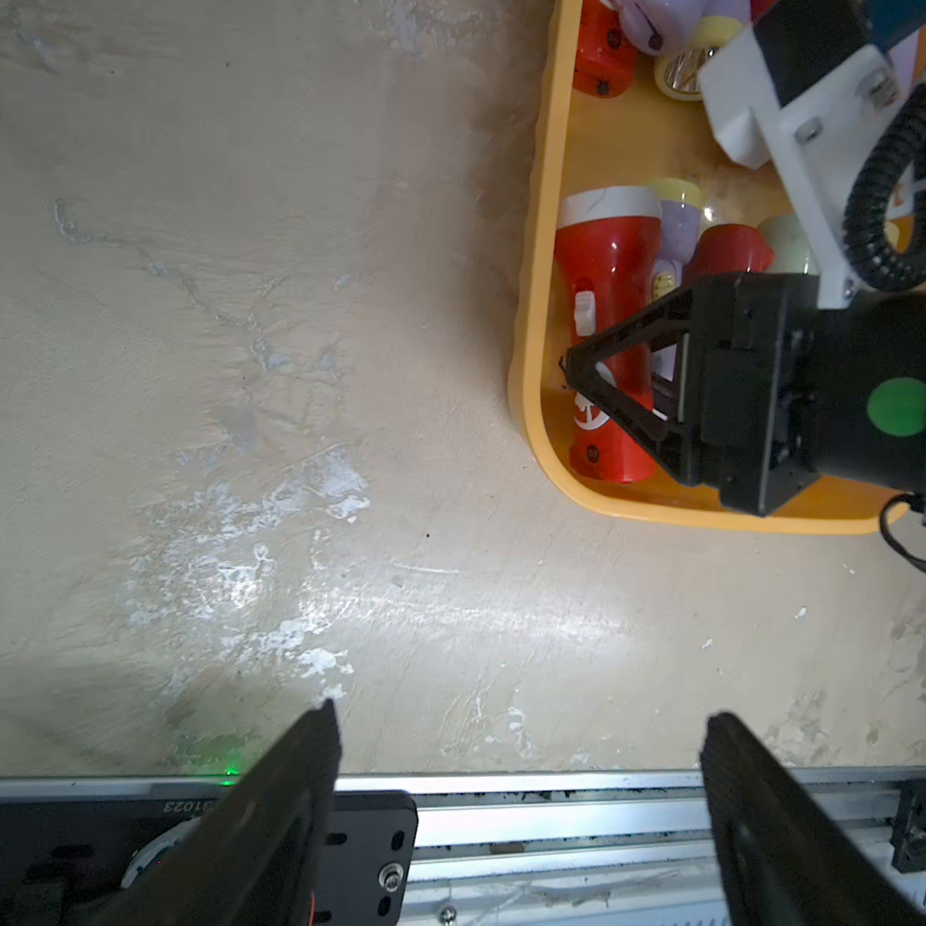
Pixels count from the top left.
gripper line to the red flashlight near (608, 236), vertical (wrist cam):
up by 64 millimetres
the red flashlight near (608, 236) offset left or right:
right by 36 millimetres
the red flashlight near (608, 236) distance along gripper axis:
184 millimetres
